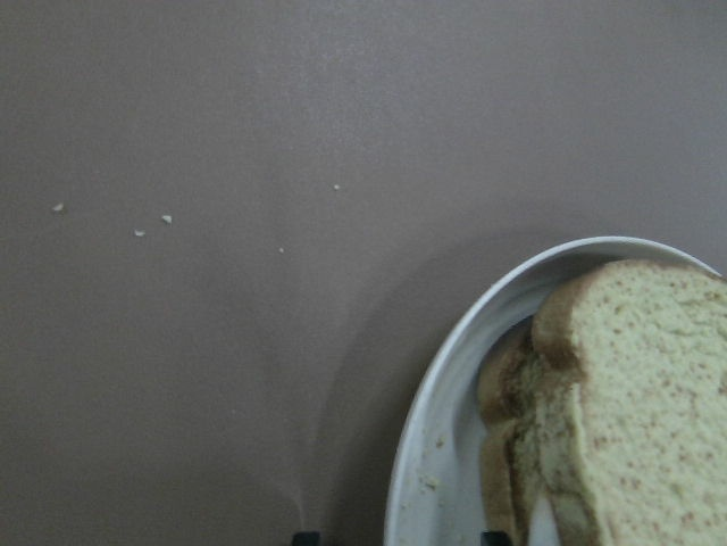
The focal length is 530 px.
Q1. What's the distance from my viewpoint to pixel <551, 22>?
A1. Roughly 23.8 centimetres

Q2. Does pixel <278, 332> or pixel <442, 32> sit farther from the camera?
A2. Pixel <442, 32>

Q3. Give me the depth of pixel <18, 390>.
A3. Roughly 13.6 centimetres

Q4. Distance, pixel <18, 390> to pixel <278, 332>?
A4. Roughly 7.0 centimetres

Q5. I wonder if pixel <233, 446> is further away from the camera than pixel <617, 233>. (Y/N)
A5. N

